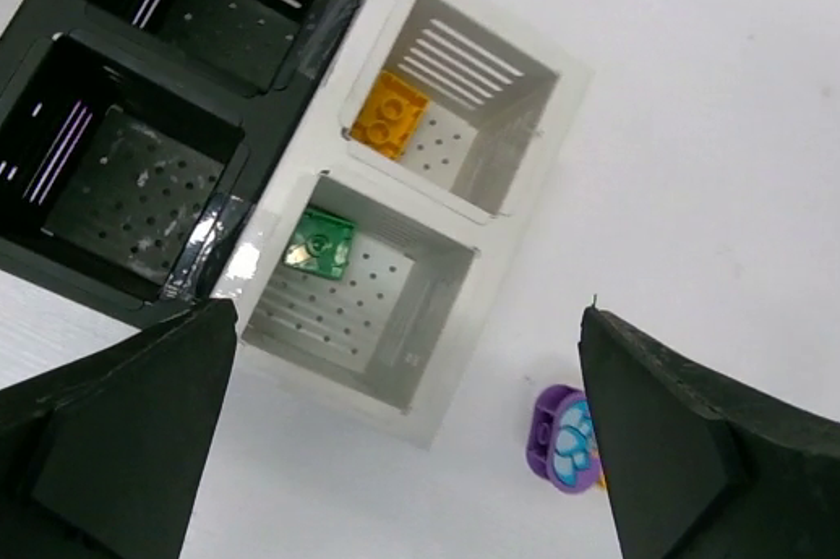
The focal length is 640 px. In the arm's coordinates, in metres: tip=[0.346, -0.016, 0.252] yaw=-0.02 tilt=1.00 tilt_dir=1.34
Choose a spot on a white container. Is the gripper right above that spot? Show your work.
White container: pixel (377, 345)
Going straight down, the gripper lands at: (296, 308)
Offset right in the picture ≈ 0.045 m
Offset up in the picture ≈ -0.021 m
Picture right, in the arm's axes = (cos(yaw), sin(yaw)) = (cos(-0.02), sin(-0.02)) = (1.000, -0.020)
Picture up, in the arm's axes = (-sin(yaw), cos(yaw)) = (0.020, 1.000)
Move = offset right * picture right + offset up * picture up = 0.045 * (1.000, -0.020) + (-0.021) * (0.020, 1.000) = (0.045, -0.022) m
New position = tip + move = (0.346, -0.016) + (0.045, -0.022) = (0.391, -0.038) m
Length of the move = sqrt(0.045^2 + (-0.022)^2) = 0.050 m
Lined up (within 0.02 m)? 0.050 >= 0.02, so no
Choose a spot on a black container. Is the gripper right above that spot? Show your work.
Black container: pixel (190, 94)
Going straight down, the gripper lands at: (296, 308)
Offset right in the picture ≈ -0.056 m
Offset up in the picture ≈ 0.083 m
Picture right, in the arm's axes = (cos(yaw), sin(yaw)) = (cos(-0.02), sin(-0.02)) = (1.000, -0.020)
Picture up, in the arm's axes = (-sin(yaw), cos(yaw)) = (0.020, 1.000)
Move = offset right * picture right + offset up * picture up = -0.056 * (1.000, -0.020) + 0.083 * (0.020, 1.000) = (-0.054, 0.084) m
New position = tip + move = (0.346, -0.016) + (-0.054, 0.084) = (0.292, 0.068) m
Length of the move = sqrt((-0.054)^2 + 0.084^2) = 0.100 m
Lined up (within 0.02 m)? 0.100 >= 0.02, so no
